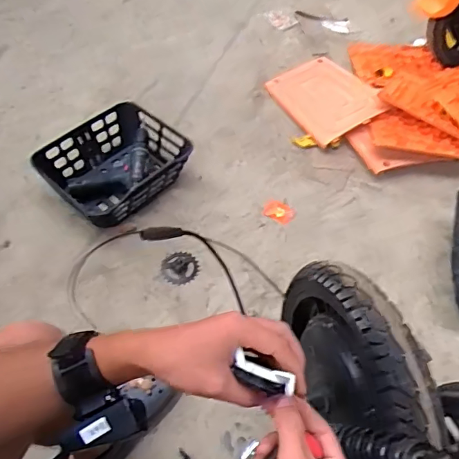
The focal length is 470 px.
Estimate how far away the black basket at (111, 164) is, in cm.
120.2
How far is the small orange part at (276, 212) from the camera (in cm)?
118.5
